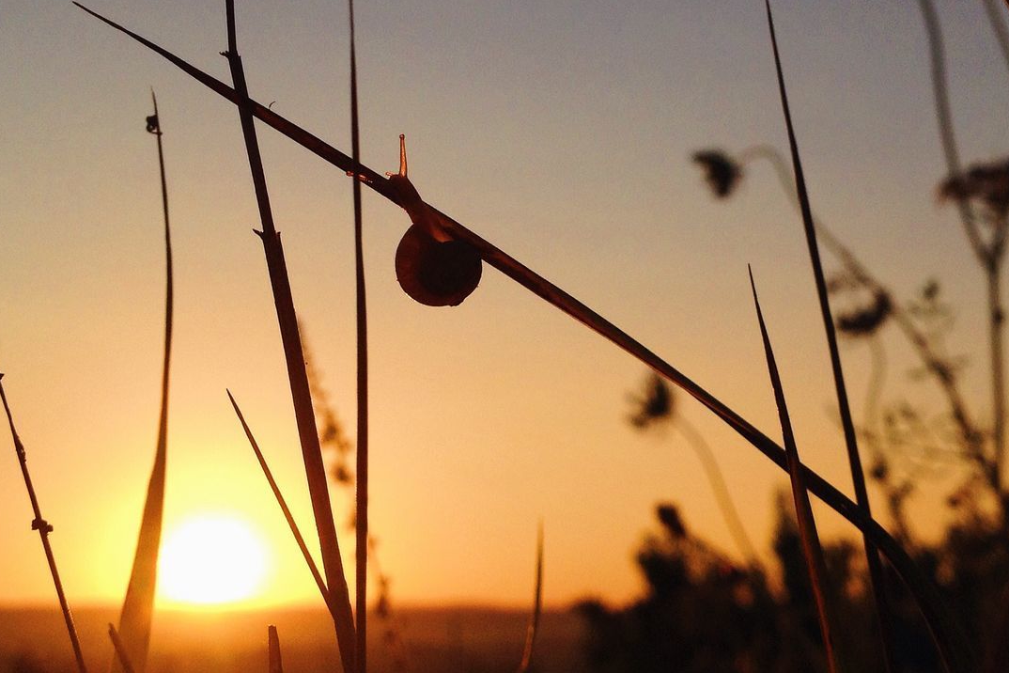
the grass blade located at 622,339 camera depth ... 6in
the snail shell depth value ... 7in
